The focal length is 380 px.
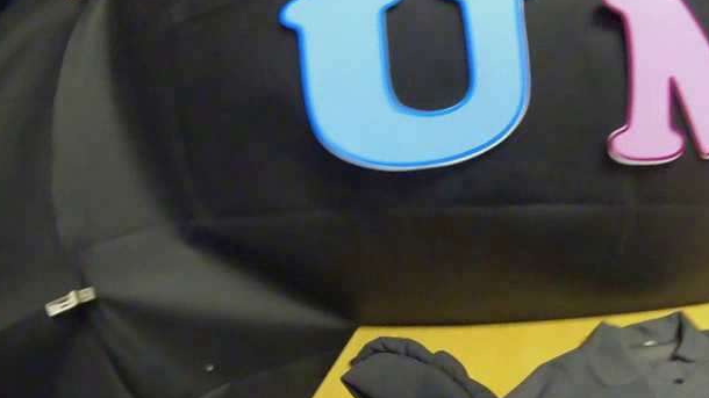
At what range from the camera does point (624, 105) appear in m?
0.382

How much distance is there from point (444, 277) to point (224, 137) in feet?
1.394

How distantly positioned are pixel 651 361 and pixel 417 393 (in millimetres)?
465

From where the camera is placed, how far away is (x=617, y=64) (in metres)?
0.372

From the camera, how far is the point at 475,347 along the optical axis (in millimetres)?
520

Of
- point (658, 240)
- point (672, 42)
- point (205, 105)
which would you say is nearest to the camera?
point (672, 42)

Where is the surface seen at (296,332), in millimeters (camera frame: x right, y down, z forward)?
(-121, 275, 659)

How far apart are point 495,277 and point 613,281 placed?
0.196 m

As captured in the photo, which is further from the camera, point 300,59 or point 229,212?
point 229,212

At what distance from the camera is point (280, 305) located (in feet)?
2.152

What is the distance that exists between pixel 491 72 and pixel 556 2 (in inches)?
5.92

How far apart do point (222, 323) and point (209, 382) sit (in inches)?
5.49

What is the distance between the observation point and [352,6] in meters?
0.448

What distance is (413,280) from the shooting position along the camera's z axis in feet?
1.859

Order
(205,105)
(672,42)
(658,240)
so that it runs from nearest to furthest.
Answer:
(672,42) < (658,240) < (205,105)

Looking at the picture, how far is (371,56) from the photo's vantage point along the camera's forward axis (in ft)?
1.505

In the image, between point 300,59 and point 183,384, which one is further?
point 183,384

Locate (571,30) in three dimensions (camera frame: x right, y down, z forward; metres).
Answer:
(0.253, -0.266, 0.382)

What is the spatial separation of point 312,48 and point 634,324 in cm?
68.2

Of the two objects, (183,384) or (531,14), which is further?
(183,384)

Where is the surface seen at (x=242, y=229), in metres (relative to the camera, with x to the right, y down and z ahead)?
(-0.189, 0.049, 0.601)

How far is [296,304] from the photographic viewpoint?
66.0cm

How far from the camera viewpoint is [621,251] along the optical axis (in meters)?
0.444
